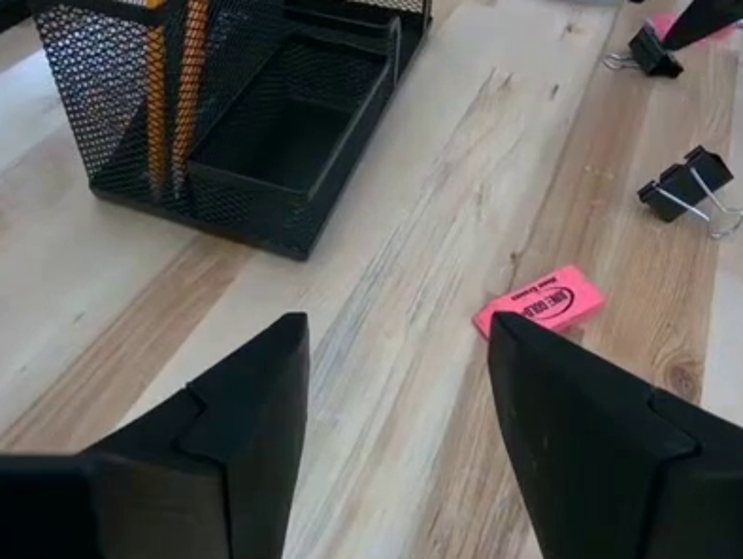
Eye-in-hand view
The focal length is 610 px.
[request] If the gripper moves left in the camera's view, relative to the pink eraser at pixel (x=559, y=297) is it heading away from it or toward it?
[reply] away from it
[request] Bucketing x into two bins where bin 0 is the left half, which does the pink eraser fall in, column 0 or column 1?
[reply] column 1
